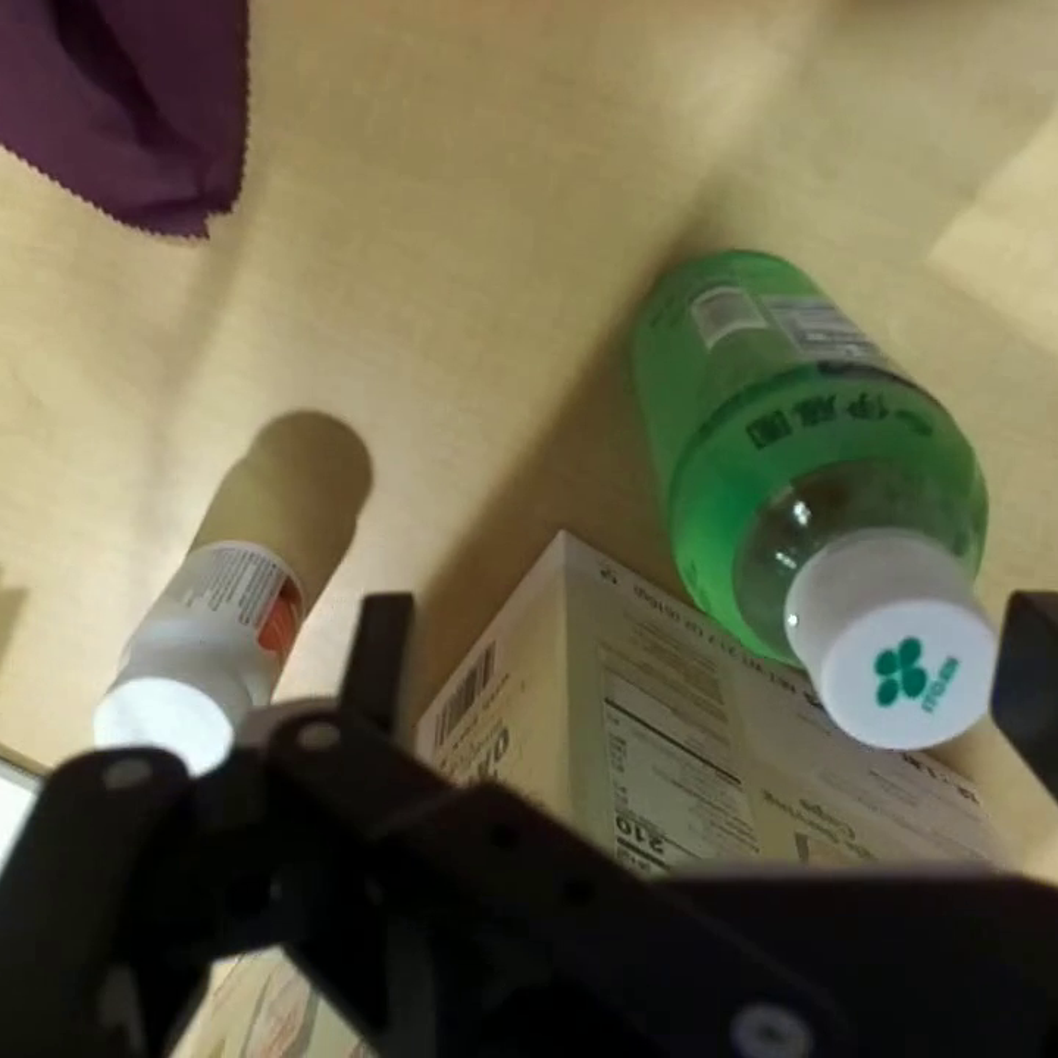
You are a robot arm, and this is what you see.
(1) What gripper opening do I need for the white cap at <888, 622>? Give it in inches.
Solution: Around 1.3 inches
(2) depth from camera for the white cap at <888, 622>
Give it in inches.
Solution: Around 7.6 inches
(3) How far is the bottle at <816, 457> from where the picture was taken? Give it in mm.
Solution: Around 225 millimetres
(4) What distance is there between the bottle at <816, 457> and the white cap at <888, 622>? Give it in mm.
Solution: Around 45 millimetres
